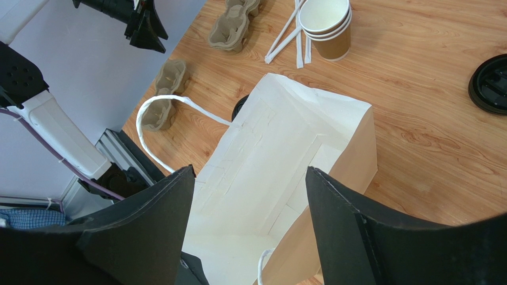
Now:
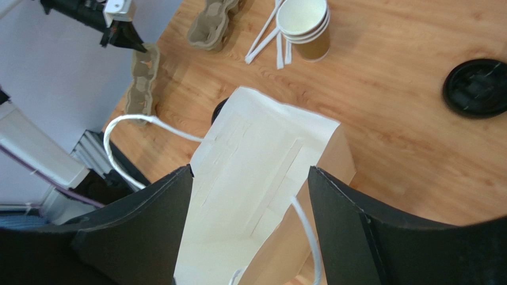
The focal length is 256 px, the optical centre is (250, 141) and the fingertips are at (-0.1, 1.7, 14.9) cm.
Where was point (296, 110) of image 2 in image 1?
[326, 93]
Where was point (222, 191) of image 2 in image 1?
[245, 181]
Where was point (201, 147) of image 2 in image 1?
[229, 131]
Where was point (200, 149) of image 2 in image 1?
[228, 133]
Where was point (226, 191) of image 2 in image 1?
[249, 181]
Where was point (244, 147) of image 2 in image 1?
[268, 137]
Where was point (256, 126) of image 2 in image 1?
[281, 117]
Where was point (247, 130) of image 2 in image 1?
[272, 119]
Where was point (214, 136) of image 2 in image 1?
[241, 122]
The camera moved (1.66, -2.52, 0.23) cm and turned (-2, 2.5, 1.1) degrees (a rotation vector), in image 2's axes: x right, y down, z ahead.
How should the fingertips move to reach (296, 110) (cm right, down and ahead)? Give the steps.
In image 1: (326, 93)
Lens distortion: small
Corrected for the turn = (326, 93) rotated by (2, -2.5, -1.1) degrees = (313, 83)
Parallax in y = 83 - 110 = -27 px
Pixels from centre = 83 - 141 = -58 px
Depth = (focal length × move down - pixels from centre × move ahead) / parallax = (256 × (-2.52) - (-58) × 0.23) / (-27) = (-645.12 - (-13.34)) / (-27) = -631.78 / (-27) = 23.4 cm
Right of the camera = (x - centre x) × depth / focal length = (296 - 250) × 23.4 / 256 = 4.2 cm
Down from the camera = (y - centre y) × depth / focal length = (110 - 141) × 23.4 / 256 = -2.8 cm
Offset = (right, down, depth) - fingertips = (4.2, -2.8, 23.4) - (-0.1, 1.7, 14.9) = (4.3, -4.5, 8.5) cm
Between the fingers? no
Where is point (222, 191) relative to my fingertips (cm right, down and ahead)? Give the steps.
In image 1: (245, 181)
Lens distortion: small
Corrected for the turn = (245, 181) rotated by (2, -2.5, -1.1) degrees = (235, 172)
Parallax in y = 172 - 191 = -19 px
Pixels from centre = 172 - 141 = 31 px
Depth = (focal length × move down - pixels from centre × move ahead) / parallax = (256 × (-2.52) - 31 × 0.23) / (-19) = (-645.12 - 7.13) / (-19) = -652.25 / (-19) = 34.3 cm
Right of the camera = (x - centre x) × depth / focal length = (222 - 250) × 34.3 / 256 = -3.8 cm
Down from the camera = (y - centre y) × depth / focal length = (191 - 141) × 34.3 / 256 = 6.7 cm
Offset = (right, down, depth) - fingertips = (-3.8, 6.7, 34.3) - (-0.1, 1.7, 14.9) = (-3.7, 5.0, 19.4) cm
Between the fingers? no
